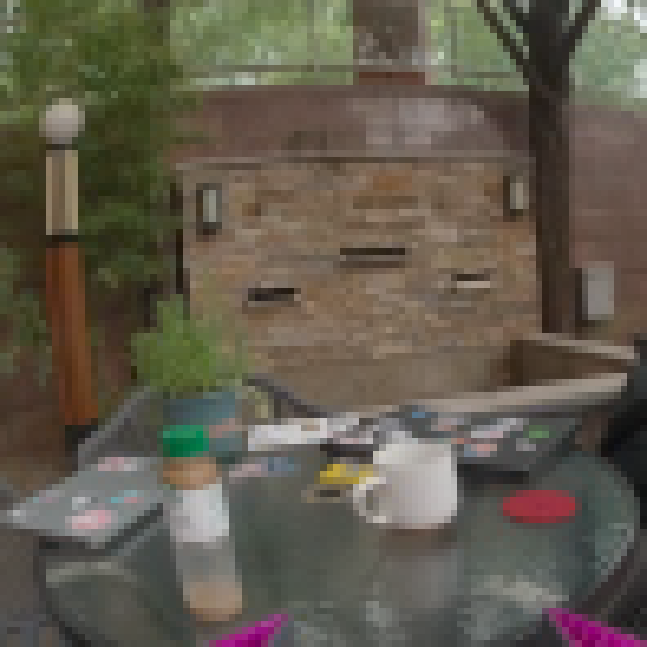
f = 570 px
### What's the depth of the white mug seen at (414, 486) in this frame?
approximately 56.2 cm

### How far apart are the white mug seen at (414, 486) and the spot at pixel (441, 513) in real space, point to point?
approximately 4.3 cm

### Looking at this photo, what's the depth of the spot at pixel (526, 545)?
approximately 51.7 cm

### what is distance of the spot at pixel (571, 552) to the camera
approximately 48.5 cm

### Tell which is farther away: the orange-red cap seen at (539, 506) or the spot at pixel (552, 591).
the orange-red cap seen at (539, 506)

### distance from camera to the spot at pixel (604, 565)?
approximately 44.7 cm

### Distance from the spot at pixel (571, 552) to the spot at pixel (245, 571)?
approximately 32.7 cm

